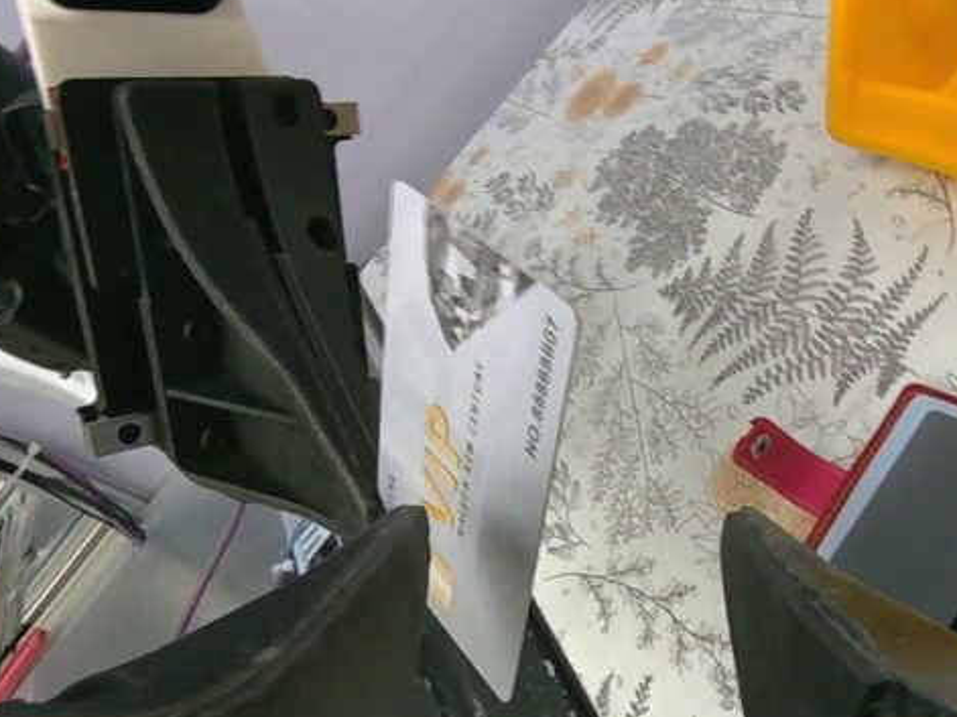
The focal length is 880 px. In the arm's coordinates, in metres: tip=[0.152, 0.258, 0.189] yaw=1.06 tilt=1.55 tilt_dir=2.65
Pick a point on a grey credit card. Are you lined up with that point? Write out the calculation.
Grey credit card: at (949, 516)
Spot straight below the gripper: (574, 524)
Gap right in the image ≈ 0.015 m
Gap up in the image ≈ 0.075 m
Image right, in the arm's axes = (cos(yaw), sin(yaw)) = (cos(1.06), sin(1.06)) = (0.489, 0.872)
Image up, in the arm's axes = (-sin(yaw), cos(yaw)) = (-0.872, 0.489)
Move = gap right × image right + gap up × image up = 0.015 × (0.489, 0.872) + 0.075 × (-0.872, 0.489) = (-0.058, 0.050) m
Target = tip + move = (0.152, 0.258) + (-0.058, 0.050) = (0.094, 0.308) m
Distance to move = √((-0.058)² + 0.050²) = 0.077 m
Lined up (within 0.02 m)? 0.077 ≥ 0.02, so no
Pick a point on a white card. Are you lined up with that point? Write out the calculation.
White card: at (478, 326)
Spot straight below the gripper: (574, 524)
Gap right in the image ≈ 0.001 m
Gap up in the image ≈ 0.026 m
Image right, in the arm's axes = (cos(yaw), sin(yaw)) = (cos(1.06), sin(1.06)) = (0.489, 0.872)
Image up, in the arm's axes = (-sin(yaw), cos(yaw)) = (-0.872, 0.489)
Move = gap right × image right + gap up × image up = 0.001 × (0.489, 0.872) + 0.026 × (-0.872, 0.489) = (-0.022, 0.014) m
Target = tip + move = (0.152, 0.258) + (-0.022, 0.014) = (0.130, 0.272) m
Distance to move = √((-0.022)² + 0.014²) = 0.026 m
Lined up (within 0.02 m)? 0.026 ≥ 0.02, so no
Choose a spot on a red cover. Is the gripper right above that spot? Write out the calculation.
Red cover: at (771, 455)
Spot straight below the gripper: (574, 524)
Gap right in the image ≈ -0.039 m, after correcting for the viewing angle (in raw pixels, the point is right of the landing spot)
Gap up in the image ≈ 0.116 m
Image right, in the arm's axes = (cos(yaw), sin(yaw)) = (cos(1.06), sin(1.06)) = (0.489, 0.872)
Image up, in the arm's axes = (-sin(yaw), cos(yaw)) = (-0.872, 0.489)
Move = gap right × image right + gap up × image up = -0.039 × (0.489, 0.872) + 0.116 × (-0.872, 0.489) = (-0.120, 0.023) m
Target = tip + move = (0.152, 0.258) + (-0.120, 0.023) = (0.032, 0.281) m
Distance to move = √((-0.120)² + 0.023²) = 0.122 m
Lined up (within 0.02 m)? 0.122 ≥ 0.02, so no
